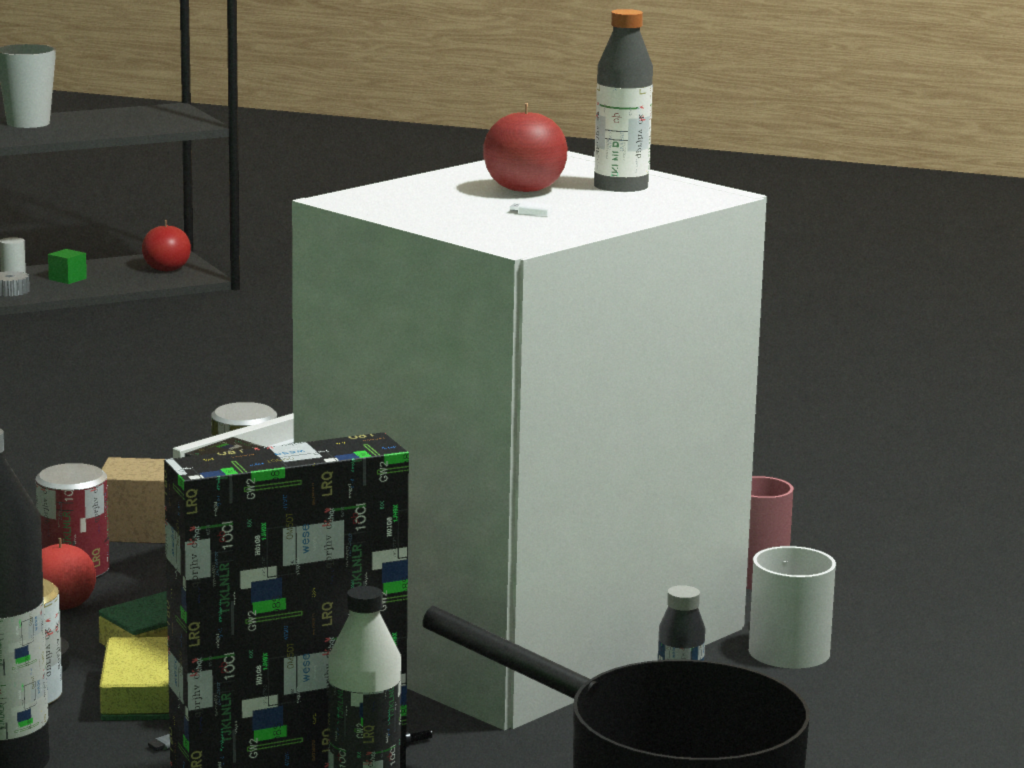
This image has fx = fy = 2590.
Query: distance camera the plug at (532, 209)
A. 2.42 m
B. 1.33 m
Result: A. 2.42 m
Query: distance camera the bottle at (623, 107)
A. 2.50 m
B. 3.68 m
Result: A. 2.50 m
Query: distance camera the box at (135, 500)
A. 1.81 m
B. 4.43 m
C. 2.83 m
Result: C. 2.83 m
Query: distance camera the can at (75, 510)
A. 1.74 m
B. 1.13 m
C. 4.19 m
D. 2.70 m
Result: D. 2.70 m
